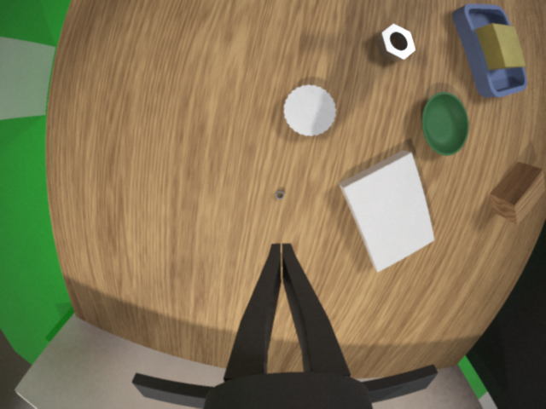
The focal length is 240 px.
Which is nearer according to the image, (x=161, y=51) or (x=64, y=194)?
(x=161, y=51)

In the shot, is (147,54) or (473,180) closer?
(147,54)

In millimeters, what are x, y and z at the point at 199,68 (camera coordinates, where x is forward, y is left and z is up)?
(238, 84, 154)

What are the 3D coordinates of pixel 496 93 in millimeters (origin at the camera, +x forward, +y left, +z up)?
(204, -300, 150)

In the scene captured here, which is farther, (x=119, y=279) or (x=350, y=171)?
(x=119, y=279)

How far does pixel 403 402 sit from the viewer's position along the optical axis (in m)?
0.348

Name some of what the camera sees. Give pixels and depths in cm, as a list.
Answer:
- cube (495, 50): 16.8 cm
- block (518, 192): 23.0 cm
- tray (478, 54): 19.3 cm
- bowl (445, 123): 24.7 cm
- nut (281, 192): 27.9 cm
- box (389, 209): 26.6 cm

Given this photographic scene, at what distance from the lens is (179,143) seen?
267mm

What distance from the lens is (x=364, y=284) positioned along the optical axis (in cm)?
32.8

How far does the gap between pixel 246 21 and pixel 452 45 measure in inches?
10.71

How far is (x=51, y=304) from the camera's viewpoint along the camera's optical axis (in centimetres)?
145.5

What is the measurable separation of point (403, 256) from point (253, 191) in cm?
21.2

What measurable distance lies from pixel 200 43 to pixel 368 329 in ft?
1.608

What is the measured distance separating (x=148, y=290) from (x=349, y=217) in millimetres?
324

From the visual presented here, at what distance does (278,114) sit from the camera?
0.256 metres

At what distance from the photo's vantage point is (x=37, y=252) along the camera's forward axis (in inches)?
49.94

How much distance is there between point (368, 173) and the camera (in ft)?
0.844

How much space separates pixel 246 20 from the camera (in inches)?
8.65
